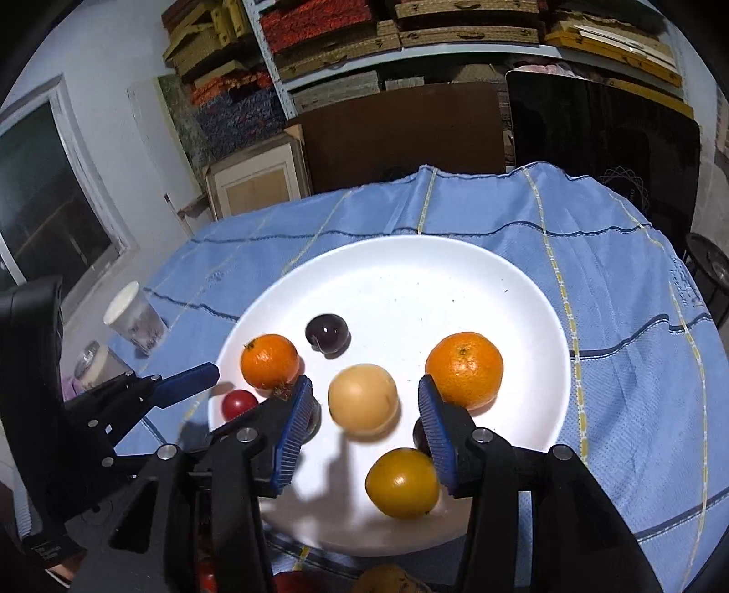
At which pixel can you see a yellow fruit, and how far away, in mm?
[402,482], 112 mm

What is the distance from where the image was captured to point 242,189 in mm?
1236

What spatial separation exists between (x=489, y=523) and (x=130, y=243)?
154.5 centimetres

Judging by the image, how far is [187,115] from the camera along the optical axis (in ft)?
3.436

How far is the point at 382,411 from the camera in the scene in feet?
0.490

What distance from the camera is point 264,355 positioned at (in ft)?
0.622

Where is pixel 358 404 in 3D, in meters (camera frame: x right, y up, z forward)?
(-0.004, -0.051, 0.147)

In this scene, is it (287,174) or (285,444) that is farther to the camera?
(287,174)

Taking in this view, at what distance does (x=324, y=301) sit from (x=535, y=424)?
0.206m

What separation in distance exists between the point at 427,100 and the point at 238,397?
1134 mm

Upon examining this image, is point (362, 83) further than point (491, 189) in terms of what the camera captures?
Yes

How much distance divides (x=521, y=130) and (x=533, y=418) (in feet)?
3.407

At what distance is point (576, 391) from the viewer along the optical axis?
0.494 ft

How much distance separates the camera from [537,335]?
0.167m

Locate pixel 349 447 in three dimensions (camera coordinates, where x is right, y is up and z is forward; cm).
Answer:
(-1.1, -8.9, 16.8)

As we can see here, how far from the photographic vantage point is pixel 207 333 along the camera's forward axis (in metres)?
0.299

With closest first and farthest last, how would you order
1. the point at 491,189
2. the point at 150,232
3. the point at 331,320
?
the point at 331,320, the point at 491,189, the point at 150,232

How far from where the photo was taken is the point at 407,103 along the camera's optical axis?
2.841ft
